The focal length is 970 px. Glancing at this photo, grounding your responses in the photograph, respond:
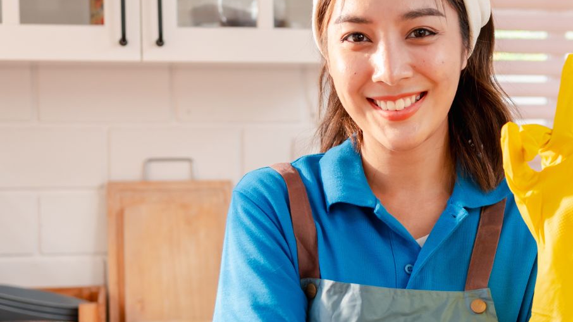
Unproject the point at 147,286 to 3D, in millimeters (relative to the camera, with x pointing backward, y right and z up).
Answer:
(-2246, -312, -286)

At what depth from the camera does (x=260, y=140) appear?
7.62 ft

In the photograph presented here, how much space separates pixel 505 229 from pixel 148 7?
99 centimetres

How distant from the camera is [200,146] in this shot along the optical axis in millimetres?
2317

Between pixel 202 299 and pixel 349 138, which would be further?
pixel 202 299

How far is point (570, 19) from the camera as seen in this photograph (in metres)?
2.43

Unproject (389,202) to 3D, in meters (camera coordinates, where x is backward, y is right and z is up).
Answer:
(-1.34, 0.14, -0.06)

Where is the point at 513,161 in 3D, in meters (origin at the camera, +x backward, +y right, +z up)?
(-1.15, 0.27, 0.00)

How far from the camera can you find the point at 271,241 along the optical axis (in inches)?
49.0

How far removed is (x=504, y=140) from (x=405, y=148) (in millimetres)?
147

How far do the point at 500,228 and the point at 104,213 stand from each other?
124cm

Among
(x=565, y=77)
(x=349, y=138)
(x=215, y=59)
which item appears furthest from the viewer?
(x=215, y=59)

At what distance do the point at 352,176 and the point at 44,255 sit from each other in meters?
1.18

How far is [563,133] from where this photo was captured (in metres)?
1.17

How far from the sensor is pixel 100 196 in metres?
2.30

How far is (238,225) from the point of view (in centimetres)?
126

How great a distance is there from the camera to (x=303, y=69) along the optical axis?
7.57 ft

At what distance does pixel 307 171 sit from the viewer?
136 centimetres

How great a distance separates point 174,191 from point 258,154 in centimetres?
21

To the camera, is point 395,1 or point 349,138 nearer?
point 395,1

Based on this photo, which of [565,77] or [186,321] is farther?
[186,321]

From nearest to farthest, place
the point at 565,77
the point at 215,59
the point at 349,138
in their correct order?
the point at 565,77
the point at 349,138
the point at 215,59

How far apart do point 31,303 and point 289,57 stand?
73cm
